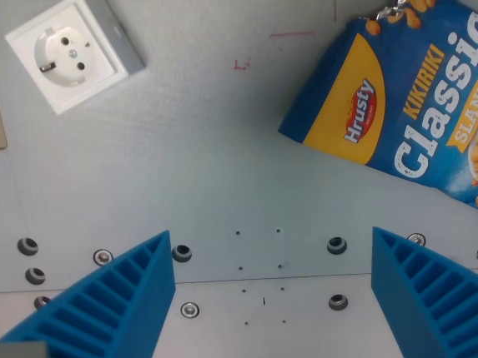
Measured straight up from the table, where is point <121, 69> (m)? 0.05
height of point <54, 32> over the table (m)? 0.04
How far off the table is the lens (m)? 0.40
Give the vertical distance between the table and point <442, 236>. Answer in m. 0.00
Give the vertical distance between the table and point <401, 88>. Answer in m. 0.03
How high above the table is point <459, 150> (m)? 0.03
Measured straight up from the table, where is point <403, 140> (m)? 0.03
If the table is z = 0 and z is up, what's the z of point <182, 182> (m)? 0.00
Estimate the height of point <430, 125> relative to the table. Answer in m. 0.03
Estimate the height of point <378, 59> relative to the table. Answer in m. 0.03
